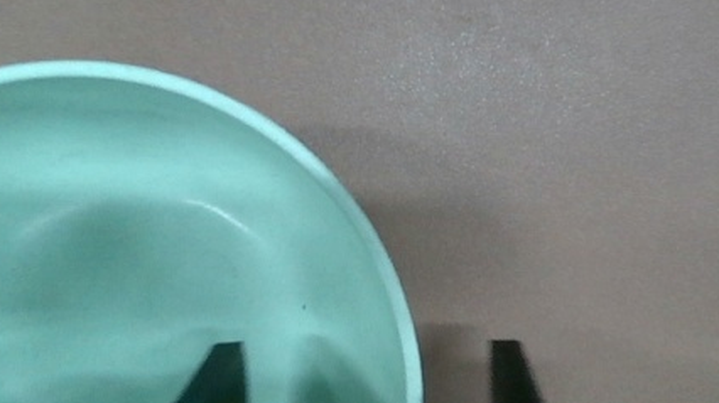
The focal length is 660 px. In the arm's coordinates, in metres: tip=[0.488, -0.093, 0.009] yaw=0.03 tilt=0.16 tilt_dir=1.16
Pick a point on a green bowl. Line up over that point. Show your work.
Green bowl: at (88, 252)
Where the gripper would land: (367, 371)
Offset right in the picture ≈ -0.070 m
Offset up in the picture ≈ 0.031 m
Picture right, in the arm's axes = (cos(yaw), sin(yaw)) = (cos(0.03), sin(0.03)) = (1.000, 0.030)
Picture up, in the arm's axes = (-sin(yaw), cos(yaw)) = (-0.030, 1.000)
Move = offset right × picture right + offset up × picture up = -0.070 × (1.000, 0.030) + 0.031 × (-0.030, 1.000) = (-0.071, 0.029) m
Target = tip + move = (0.488, -0.093) + (-0.071, 0.029) = (0.417, -0.064) m
Distance to move = √((-0.071)² + 0.029²) = 0.077 m
Lined up before moving (within 0.02 m)? 0.077 ≥ 0.02, so no
